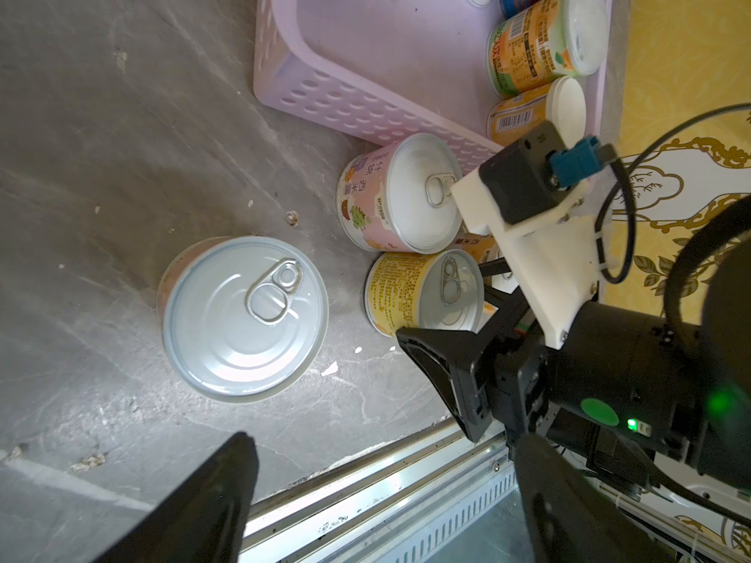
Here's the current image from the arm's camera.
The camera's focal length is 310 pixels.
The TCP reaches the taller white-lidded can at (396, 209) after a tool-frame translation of 0.01 m to the right, 0.03 m up and 0.13 m forward.
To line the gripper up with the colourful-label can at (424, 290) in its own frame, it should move 0.03 m to the right and 0.02 m down.
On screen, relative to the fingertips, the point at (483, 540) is lower.
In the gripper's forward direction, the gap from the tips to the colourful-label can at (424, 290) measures 0.13 m.
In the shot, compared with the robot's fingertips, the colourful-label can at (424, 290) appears higher.
